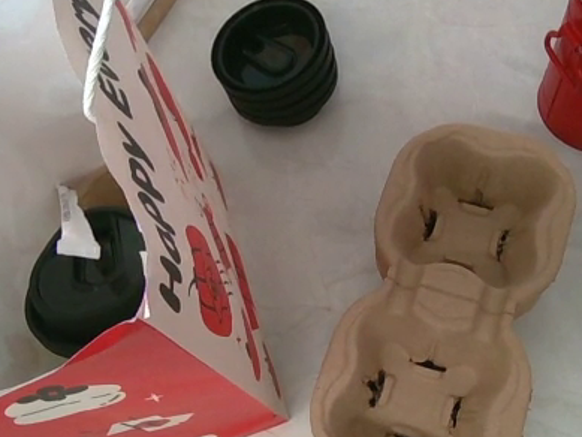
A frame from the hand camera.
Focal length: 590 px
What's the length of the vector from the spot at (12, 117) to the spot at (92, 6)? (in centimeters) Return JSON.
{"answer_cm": 16.1}
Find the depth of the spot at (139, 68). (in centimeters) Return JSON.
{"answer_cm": 25.7}
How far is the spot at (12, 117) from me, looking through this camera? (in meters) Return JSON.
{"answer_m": 0.363}
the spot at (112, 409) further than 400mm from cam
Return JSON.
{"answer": false}
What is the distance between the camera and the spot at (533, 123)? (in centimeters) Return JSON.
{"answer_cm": 44.3}
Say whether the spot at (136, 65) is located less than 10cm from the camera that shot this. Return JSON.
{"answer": false}
